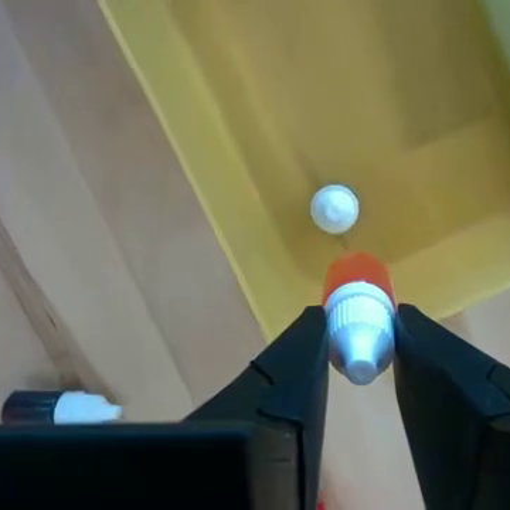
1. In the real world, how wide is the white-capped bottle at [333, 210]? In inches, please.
0.8
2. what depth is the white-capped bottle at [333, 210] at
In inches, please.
7.5
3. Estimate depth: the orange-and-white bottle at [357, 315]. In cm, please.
9.6
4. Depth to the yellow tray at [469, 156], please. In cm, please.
20.1
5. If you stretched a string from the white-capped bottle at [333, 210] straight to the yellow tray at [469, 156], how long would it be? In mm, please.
66
